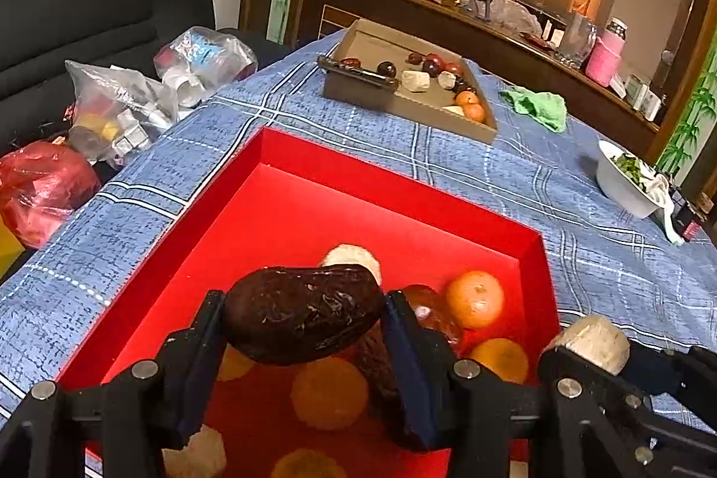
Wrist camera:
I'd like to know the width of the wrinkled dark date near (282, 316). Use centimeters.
3
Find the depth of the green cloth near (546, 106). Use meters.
0.53
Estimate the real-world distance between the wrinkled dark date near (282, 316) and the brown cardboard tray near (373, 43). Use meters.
0.60
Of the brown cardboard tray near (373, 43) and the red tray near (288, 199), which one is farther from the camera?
brown cardboard tray
